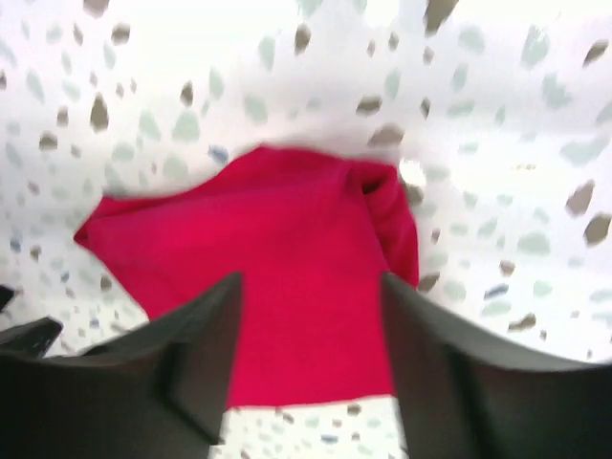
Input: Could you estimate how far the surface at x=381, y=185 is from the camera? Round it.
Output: 22 cm
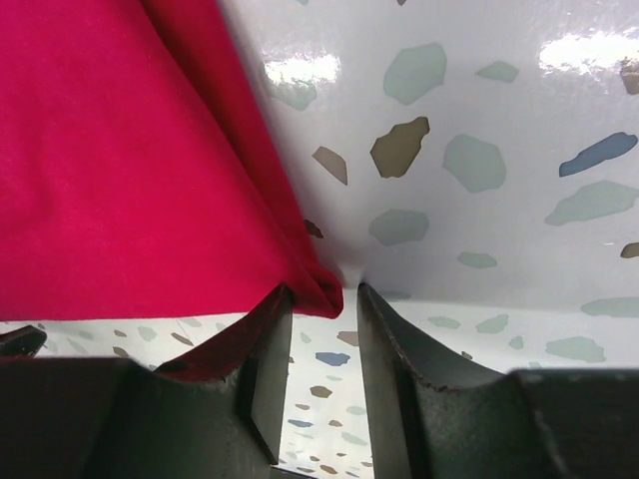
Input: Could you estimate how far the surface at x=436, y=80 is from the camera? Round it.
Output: 9 cm
